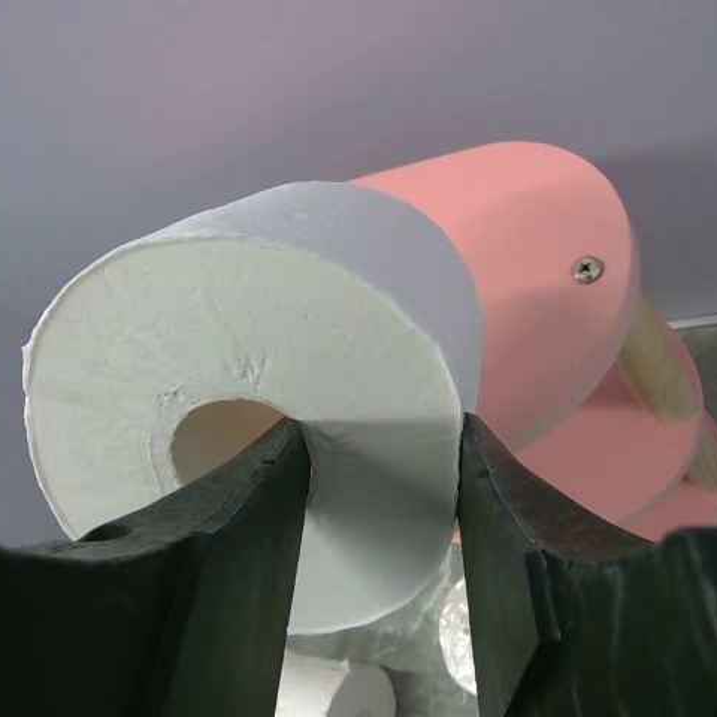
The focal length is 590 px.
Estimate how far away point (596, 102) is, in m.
0.372
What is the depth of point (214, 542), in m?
0.071
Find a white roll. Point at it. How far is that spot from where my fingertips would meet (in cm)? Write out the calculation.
Where the fingertips would meet: at (381, 428), depth ~ 14.9 cm
White roll: at (312, 302), depth ~ 11.9 cm
Ahead = object depth - fingertip depth = 11.9 - 14.9 = -3.0 cm
Right of the fingertips ~ -1.3 cm
Down from the fingertips ~ -2.9 cm
Total distance = sqrt(ahead**2 + right**2 + down**2) = sqrt((-3.0)**2 + (-1.3)**2 + (-2.9)**2) = 4.4 cm
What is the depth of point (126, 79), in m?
0.412
